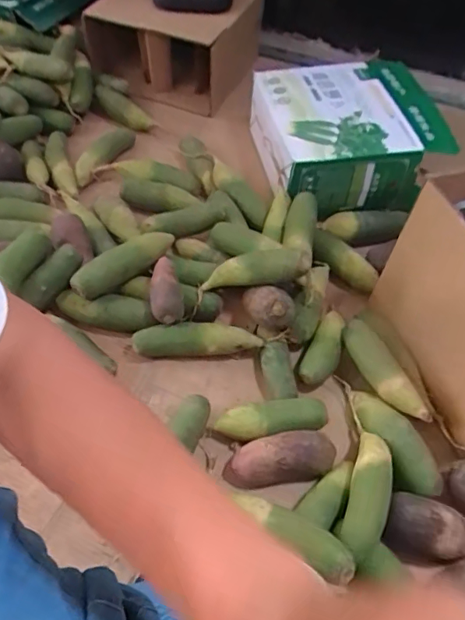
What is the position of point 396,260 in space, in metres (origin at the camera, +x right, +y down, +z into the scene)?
(0.282, -0.085, 0.918)

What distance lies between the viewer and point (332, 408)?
0.870 m

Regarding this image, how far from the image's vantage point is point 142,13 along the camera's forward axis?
1248 mm

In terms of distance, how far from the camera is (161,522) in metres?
0.223

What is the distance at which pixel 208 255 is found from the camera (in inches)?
38.11

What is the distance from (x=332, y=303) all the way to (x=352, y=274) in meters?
0.069

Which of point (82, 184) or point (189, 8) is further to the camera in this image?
point (189, 8)

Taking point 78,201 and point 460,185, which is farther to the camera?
point 78,201

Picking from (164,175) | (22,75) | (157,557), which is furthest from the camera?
(22,75)

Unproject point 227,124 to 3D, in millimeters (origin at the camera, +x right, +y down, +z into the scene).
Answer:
(-14, -460, 1312)

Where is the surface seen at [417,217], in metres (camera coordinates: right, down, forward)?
(0.288, -0.143, 0.837)

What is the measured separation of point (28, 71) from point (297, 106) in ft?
2.045

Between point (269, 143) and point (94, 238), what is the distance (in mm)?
455

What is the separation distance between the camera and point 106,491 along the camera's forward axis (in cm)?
23.4

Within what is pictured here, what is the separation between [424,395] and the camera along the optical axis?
0.804 metres

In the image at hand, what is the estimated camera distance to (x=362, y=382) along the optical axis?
0.859 metres

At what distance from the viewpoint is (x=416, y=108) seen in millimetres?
1113

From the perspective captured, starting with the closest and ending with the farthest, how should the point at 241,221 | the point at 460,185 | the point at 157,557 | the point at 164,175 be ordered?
1. the point at 157,557
2. the point at 460,185
3. the point at 241,221
4. the point at 164,175

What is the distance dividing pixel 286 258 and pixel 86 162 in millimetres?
565

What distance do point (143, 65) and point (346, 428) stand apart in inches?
39.59

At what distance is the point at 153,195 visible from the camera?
1.062 meters

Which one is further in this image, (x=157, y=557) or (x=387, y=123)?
(x=387, y=123)

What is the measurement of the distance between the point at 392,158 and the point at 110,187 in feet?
1.863
